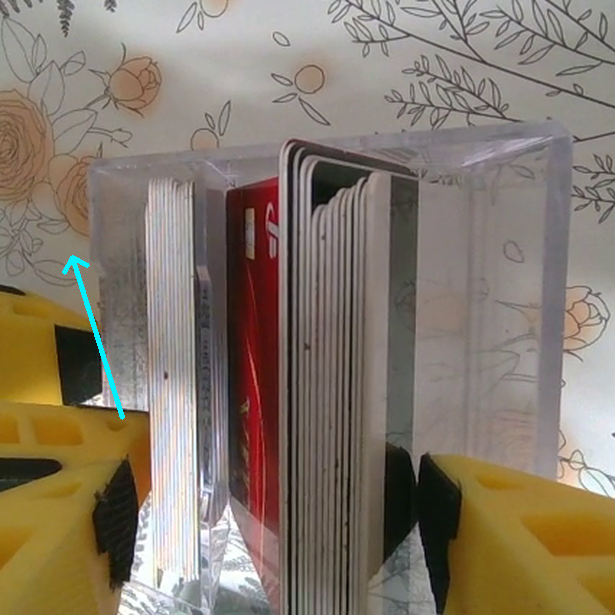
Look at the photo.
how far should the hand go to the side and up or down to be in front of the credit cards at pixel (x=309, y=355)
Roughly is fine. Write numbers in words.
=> Right: zero inches, then up: one inch
